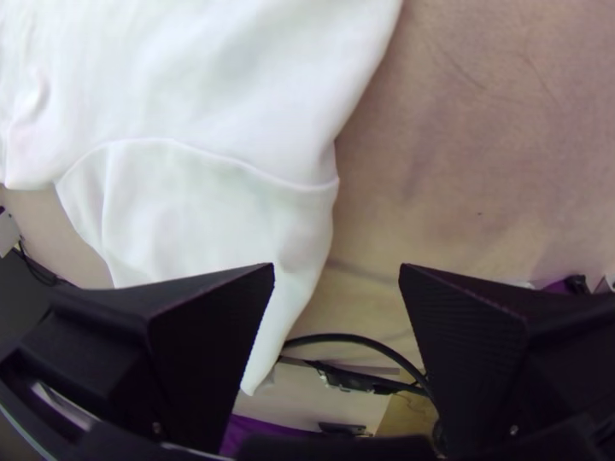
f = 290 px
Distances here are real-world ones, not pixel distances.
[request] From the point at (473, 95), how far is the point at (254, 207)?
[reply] Approx. 10 cm
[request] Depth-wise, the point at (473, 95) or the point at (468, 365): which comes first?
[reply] The point at (468, 365)
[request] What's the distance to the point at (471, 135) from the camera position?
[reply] Approx. 9 cm
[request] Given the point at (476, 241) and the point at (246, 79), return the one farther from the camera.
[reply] The point at (476, 241)
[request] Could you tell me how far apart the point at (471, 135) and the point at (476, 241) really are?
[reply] Approx. 5 cm
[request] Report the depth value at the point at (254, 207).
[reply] Approx. 12 cm
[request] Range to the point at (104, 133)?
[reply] Approx. 13 cm
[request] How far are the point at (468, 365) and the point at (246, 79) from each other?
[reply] Approx. 11 cm
